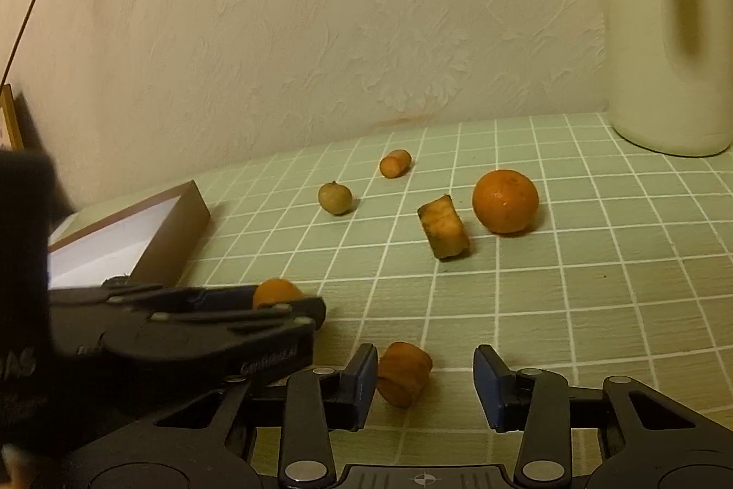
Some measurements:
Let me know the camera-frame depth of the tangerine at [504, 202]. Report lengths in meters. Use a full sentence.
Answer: In camera coordinates, the tangerine at [504, 202] has a depth of 0.240 meters.
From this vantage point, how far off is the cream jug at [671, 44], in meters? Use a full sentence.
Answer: Measured from the camera, the cream jug at [671, 44] is 0.238 meters away.
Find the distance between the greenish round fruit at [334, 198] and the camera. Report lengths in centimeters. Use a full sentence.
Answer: The greenish round fruit at [334, 198] appears at a camera distance of 31.2 centimeters.
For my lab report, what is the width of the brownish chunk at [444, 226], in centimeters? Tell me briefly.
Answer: The brownish chunk at [444, 226] is roughly 2.3 centimeters across.
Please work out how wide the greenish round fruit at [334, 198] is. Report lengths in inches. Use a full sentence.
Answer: To fit around the greenish round fruit at [334, 198], the fingers should spread 1.1 inches.
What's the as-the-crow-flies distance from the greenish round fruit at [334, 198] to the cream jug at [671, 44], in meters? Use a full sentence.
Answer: Measured in 3D, the distance from the greenish round fruit at [334, 198] to the cream jug at [671, 44] is 0.295 meters.
